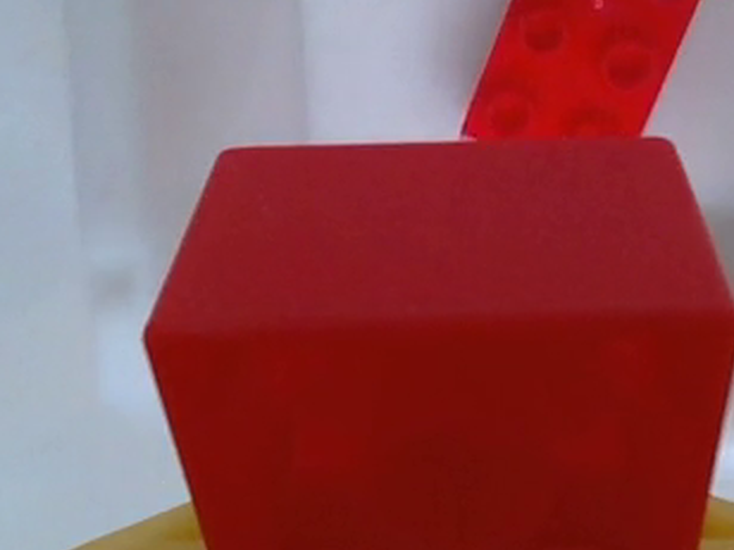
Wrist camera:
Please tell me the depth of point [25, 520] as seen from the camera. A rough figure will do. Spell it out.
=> ten inches
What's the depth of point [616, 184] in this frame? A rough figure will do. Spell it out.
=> two inches
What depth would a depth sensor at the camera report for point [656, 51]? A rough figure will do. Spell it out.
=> six inches
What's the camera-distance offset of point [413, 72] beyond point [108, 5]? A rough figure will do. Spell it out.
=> three inches
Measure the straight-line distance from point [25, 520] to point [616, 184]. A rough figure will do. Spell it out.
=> nine inches
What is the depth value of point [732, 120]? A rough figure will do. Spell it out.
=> seven inches
